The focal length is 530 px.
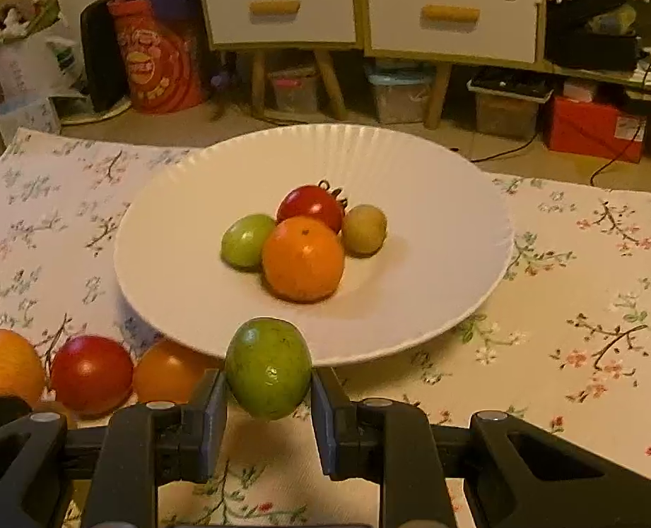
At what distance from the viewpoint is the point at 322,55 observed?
1.15 m

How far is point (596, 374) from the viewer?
0.725 ft

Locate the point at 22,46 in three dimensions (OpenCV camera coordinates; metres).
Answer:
(-0.883, -0.652, 1.277)

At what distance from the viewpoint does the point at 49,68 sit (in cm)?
137.6

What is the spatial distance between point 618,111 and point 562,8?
25.0 centimetres

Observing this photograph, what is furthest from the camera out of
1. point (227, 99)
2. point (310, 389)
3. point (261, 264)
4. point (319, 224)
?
point (227, 99)

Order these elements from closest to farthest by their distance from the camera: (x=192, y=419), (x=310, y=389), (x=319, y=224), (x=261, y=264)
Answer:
(x=192, y=419)
(x=310, y=389)
(x=319, y=224)
(x=261, y=264)

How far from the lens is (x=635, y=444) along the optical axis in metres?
0.19

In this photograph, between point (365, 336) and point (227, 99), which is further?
point (227, 99)

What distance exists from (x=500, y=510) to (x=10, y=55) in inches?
66.17

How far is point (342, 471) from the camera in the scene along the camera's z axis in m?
0.10

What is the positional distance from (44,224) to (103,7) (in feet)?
3.80

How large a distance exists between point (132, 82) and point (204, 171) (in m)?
1.20

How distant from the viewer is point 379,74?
1.14m

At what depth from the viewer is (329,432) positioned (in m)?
0.10

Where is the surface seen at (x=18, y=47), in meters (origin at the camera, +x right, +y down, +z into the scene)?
(-0.896, -0.650, 1.273)

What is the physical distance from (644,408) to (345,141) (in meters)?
0.24

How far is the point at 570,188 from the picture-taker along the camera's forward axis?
0.34 m

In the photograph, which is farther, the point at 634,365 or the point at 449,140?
the point at 449,140

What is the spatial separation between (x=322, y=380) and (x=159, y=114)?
1395 millimetres

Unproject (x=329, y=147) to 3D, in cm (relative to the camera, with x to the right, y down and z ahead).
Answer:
(0.3, -7.7, 34.3)

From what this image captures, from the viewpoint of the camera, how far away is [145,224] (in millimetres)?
281

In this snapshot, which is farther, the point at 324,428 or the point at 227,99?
the point at 227,99
